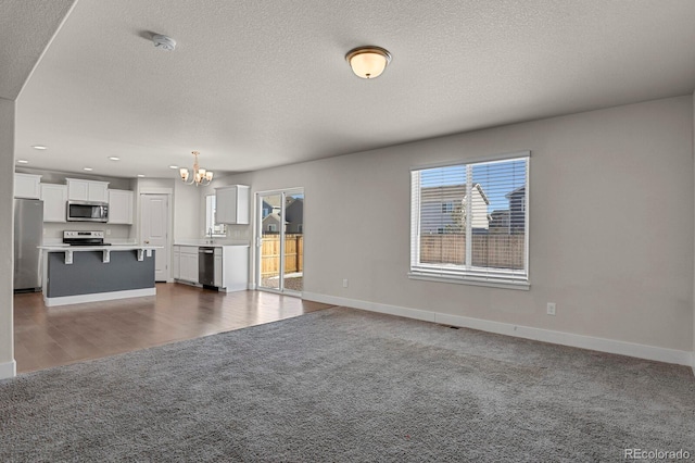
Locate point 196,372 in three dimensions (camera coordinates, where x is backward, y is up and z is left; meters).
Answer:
(-3.13, -1.16, 1.25)

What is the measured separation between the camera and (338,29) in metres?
2.39

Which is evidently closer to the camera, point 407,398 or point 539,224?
point 407,398

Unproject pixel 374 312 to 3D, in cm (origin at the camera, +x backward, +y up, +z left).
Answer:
(-557, -119, -39)

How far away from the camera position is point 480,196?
15.4 feet

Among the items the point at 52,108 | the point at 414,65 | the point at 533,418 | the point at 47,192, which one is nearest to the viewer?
the point at 533,418

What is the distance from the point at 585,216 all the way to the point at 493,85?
1762 millimetres

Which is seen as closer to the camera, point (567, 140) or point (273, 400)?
point (273, 400)

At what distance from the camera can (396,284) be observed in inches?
214

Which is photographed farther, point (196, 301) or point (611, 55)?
point (196, 301)

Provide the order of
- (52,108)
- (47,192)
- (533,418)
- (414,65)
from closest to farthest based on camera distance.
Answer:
(533,418) < (414,65) < (52,108) < (47,192)

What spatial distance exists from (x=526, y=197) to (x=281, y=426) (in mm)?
3535

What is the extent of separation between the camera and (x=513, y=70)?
9.65 feet

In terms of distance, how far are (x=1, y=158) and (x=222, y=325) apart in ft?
8.97

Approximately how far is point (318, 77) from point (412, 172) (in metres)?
2.49

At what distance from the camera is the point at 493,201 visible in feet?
15.0

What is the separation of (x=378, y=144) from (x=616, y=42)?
319 centimetres

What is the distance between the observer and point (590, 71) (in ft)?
9.67

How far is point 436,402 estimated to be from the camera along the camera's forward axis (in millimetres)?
2621

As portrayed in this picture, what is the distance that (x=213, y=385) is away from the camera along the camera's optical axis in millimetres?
2871

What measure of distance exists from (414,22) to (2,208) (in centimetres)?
340

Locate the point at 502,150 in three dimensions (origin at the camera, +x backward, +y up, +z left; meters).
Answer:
(-4.47, 0.95, -1.82)

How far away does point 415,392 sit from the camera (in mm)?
2781
